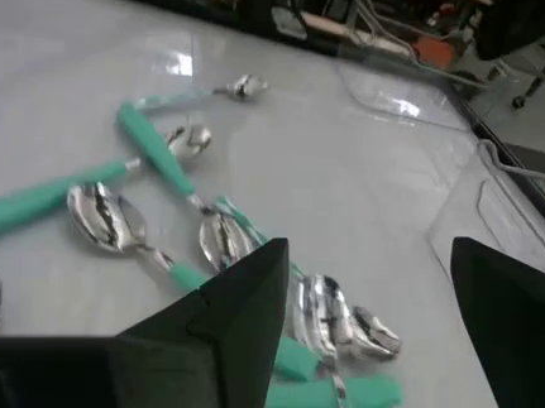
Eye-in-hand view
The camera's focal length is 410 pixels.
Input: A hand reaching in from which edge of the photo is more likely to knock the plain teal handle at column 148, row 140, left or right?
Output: Left.
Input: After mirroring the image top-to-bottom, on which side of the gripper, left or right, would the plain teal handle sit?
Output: Left.
